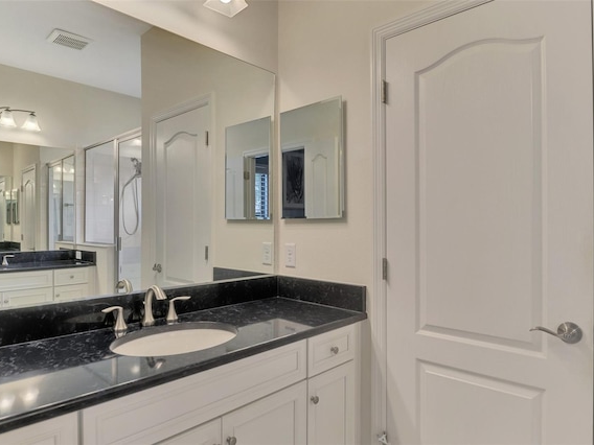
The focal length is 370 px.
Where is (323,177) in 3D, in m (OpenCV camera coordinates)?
(0.13, -0.22, 1.78)

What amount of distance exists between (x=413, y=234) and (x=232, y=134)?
1.06 m

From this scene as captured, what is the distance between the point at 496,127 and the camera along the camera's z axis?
4.22ft

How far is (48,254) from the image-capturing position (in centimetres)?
136

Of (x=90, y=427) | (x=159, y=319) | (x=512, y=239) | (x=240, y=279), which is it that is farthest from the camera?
(x=240, y=279)

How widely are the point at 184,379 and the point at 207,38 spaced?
1.46 metres

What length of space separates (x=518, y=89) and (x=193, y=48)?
1.34 metres

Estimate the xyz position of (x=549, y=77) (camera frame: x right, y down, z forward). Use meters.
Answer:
(0.80, -0.46, 1.17)

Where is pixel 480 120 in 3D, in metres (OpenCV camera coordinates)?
(0.65, -0.36, 1.32)

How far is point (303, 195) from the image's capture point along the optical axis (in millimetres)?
1874

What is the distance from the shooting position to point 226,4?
1.68m

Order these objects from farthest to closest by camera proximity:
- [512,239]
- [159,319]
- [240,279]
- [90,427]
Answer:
1. [240,279]
2. [159,319]
3. [512,239]
4. [90,427]

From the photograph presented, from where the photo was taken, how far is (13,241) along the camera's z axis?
4.28 ft

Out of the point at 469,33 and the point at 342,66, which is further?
the point at 342,66

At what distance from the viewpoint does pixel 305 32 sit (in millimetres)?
1875

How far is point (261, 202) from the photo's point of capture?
2.03 meters

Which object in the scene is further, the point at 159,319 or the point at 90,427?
the point at 159,319

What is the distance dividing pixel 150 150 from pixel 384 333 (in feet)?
4.21

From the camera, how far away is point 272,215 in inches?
79.8

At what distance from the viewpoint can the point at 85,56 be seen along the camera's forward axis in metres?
1.46

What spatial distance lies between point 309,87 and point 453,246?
104 cm

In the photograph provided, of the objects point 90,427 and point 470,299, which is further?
point 470,299

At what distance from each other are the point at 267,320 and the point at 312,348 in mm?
233
